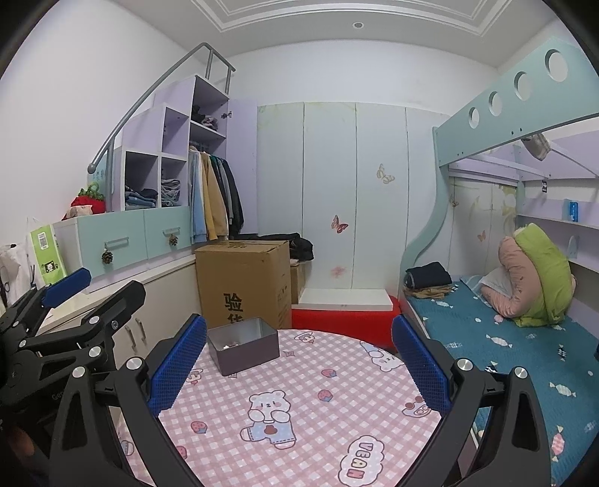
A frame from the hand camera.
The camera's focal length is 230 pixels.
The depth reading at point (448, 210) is 1.5 metres.
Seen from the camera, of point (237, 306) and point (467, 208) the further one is point (467, 208).
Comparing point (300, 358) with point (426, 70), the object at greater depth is point (426, 70).
